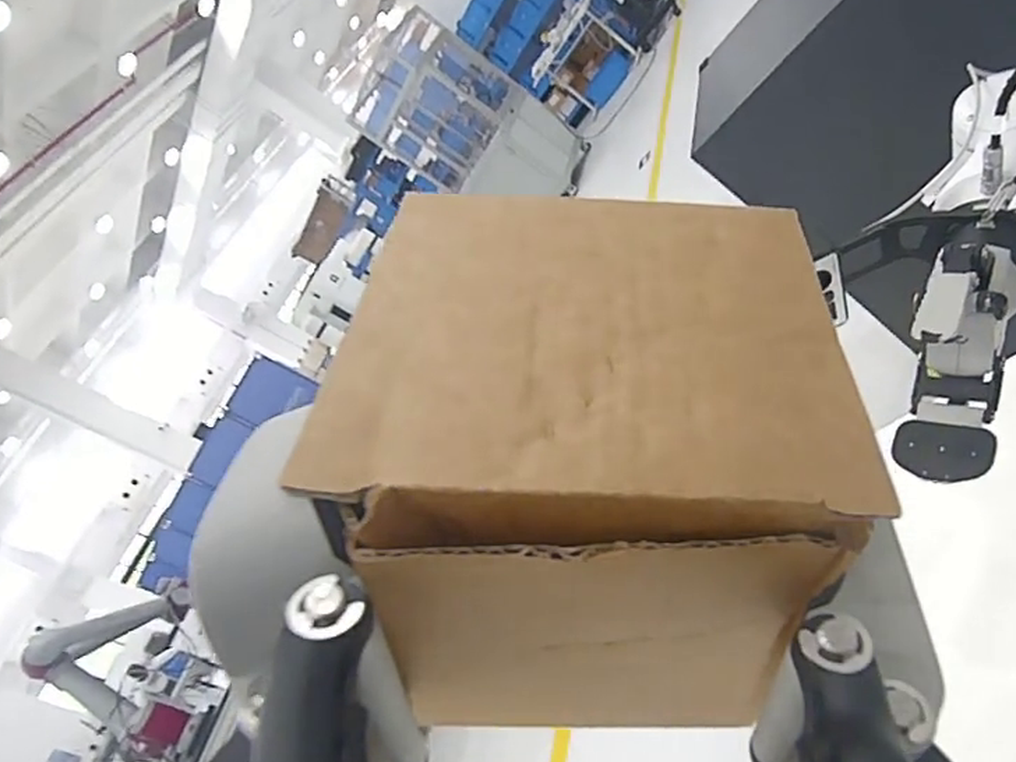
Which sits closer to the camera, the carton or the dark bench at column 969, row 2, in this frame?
the carton
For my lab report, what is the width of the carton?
8.7 cm
